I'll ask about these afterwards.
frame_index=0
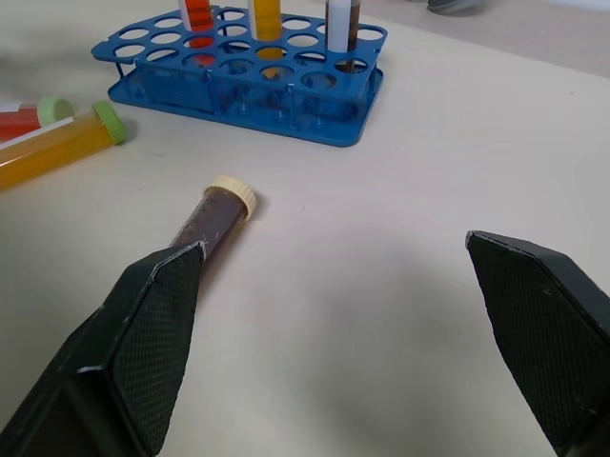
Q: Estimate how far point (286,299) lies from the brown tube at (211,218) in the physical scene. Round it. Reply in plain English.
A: The brown tube at (211,218) and point (286,299) are 0.07 metres apart.
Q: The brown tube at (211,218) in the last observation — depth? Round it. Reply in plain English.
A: The brown tube at (211,218) in the last observation has a depth from the camera of 0.23 metres.
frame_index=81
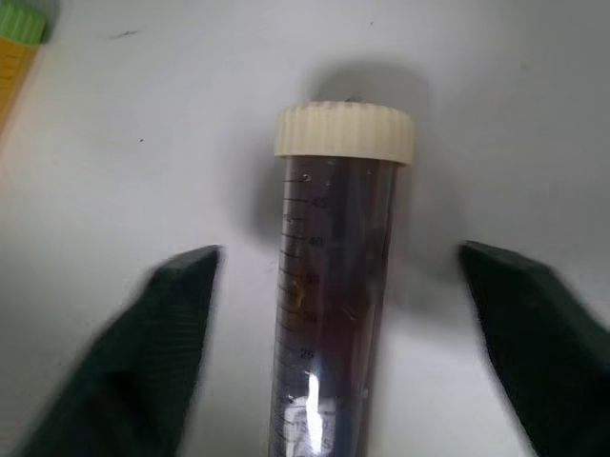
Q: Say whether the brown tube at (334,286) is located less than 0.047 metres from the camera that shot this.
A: No.
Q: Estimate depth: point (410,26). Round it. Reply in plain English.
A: The depth at point (410,26) is 0.10 metres.
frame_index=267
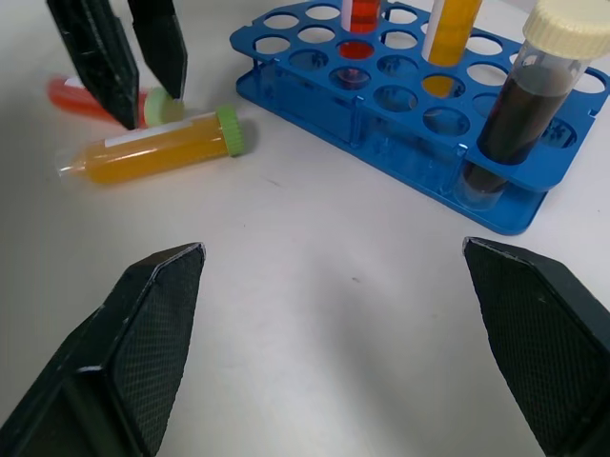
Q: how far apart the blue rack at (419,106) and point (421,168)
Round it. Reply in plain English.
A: The 3D distance between the blue rack at (419,106) and point (421,168) comes to 0.04 metres.
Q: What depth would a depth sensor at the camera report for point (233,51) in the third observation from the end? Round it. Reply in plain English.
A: The camera sees point (233,51) in the third observation from the end at a depth of 0.34 metres.
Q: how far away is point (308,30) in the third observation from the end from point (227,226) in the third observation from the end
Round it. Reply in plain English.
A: The vector from point (227,226) in the third observation from the end to point (308,30) in the third observation from the end has a length of 0.22 metres.
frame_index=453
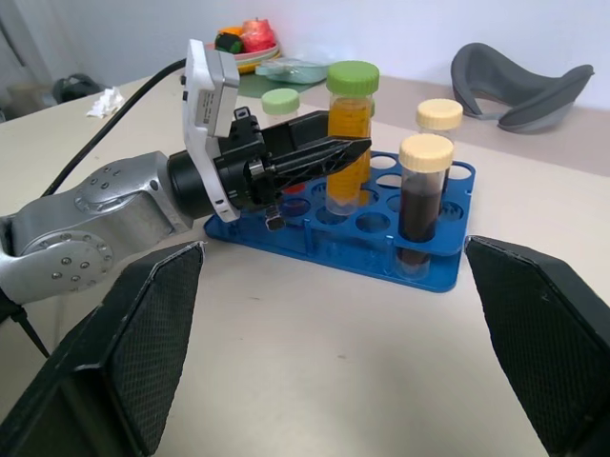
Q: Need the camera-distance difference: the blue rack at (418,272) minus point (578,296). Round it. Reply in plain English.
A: Taking point (578,296) as the reference, the blue rack at (418,272) is farther away by 0.24 metres.
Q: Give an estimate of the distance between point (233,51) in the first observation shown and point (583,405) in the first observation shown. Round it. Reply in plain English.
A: The distance separating point (233,51) in the first observation shown and point (583,405) in the first observation shown is roughly 0.35 metres.
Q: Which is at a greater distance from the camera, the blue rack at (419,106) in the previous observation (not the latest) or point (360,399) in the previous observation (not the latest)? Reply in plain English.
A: Between point (360,399) in the previous observation (not the latest) and the blue rack at (419,106) in the previous observation (not the latest), the one that lies farther from the camera is the blue rack at (419,106) in the previous observation (not the latest).
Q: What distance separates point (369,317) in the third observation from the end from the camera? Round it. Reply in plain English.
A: From where the picture was taken, point (369,317) in the third observation from the end is about 0.09 metres away.
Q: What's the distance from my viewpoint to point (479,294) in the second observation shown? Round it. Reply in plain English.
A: Seen from the camera, point (479,294) in the second observation shown lies at a depth of 0.09 metres.
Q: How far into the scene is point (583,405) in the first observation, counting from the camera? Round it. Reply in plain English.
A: The distance between the lens and point (583,405) in the first observation is 0.06 metres.
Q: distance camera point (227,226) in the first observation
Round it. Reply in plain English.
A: From where the picture was taken, point (227,226) in the first observation is about 0.23 metres away.
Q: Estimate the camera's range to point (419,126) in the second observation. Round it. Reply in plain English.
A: Point (419,126) in the second observation sits 0.10 metres from the camera.
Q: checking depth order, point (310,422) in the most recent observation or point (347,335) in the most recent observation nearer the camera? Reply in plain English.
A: Point (310,422) in the most recent observation and point (347,335) in the most recent observation differ in depth, and the closer of them is point (310,422) in the most recent observation.
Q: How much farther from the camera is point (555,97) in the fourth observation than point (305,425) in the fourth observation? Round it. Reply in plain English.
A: Taking point (305,425) in the fourth observation as the reference, point (555,97) in the fourth observation is farther away by 0.26 metres.
